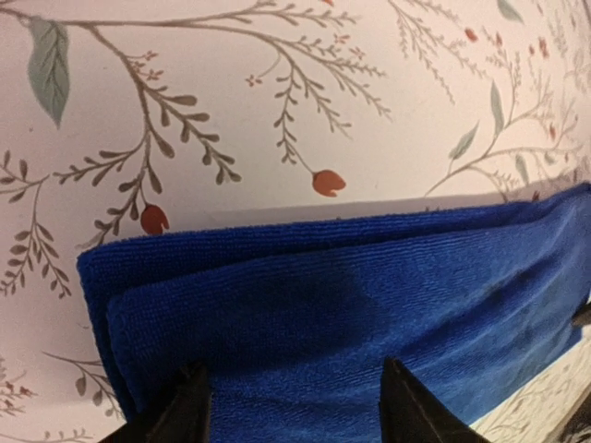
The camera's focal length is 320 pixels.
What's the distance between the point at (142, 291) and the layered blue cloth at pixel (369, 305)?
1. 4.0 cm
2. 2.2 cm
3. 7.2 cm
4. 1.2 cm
3
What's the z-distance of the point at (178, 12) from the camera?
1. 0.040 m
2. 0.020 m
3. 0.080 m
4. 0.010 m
3
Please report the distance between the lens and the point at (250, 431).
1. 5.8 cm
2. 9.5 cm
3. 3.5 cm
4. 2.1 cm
2
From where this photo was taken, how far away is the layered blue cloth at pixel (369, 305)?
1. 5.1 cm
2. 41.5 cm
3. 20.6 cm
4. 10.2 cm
4
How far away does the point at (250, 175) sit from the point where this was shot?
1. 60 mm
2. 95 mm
2
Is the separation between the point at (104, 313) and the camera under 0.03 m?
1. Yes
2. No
2
